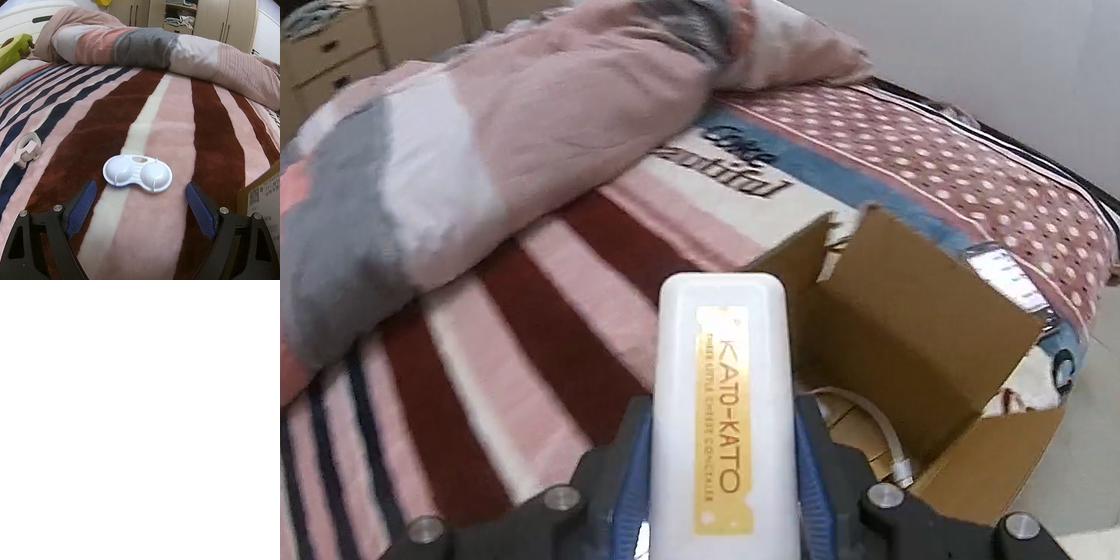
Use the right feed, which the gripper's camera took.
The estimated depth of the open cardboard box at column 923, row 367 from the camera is 0.30 m.
